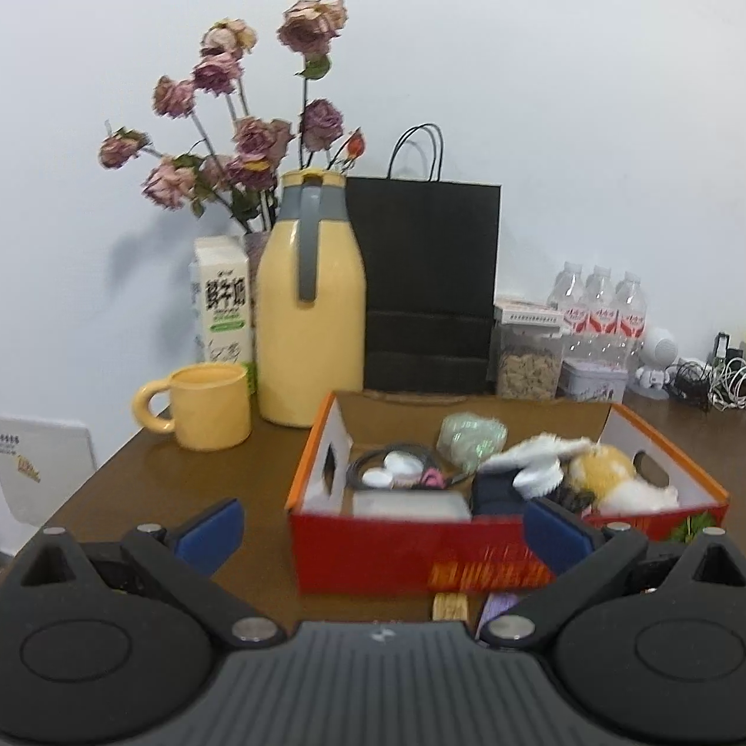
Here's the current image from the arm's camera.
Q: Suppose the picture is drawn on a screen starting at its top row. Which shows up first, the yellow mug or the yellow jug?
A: the yellow jug
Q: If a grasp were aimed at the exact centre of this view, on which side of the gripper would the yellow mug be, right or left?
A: left
